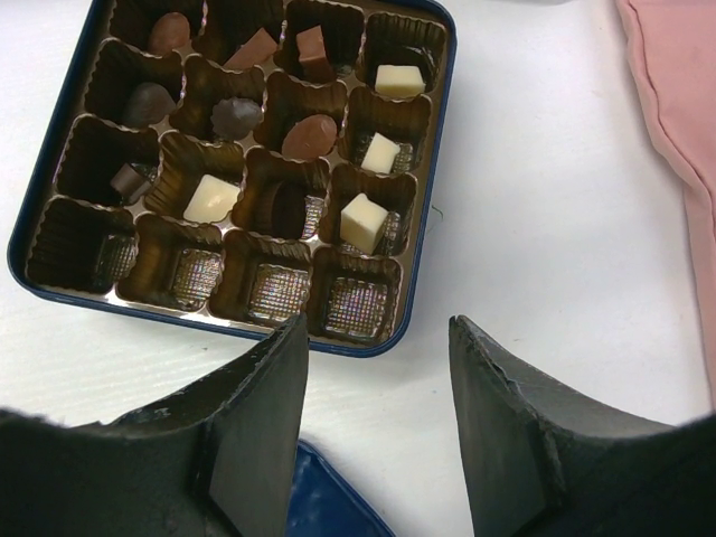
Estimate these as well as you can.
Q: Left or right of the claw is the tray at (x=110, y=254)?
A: left
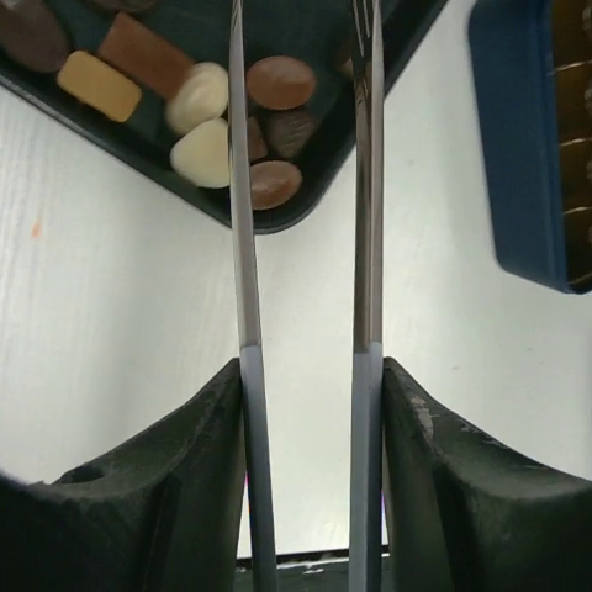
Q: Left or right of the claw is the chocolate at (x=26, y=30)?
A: left
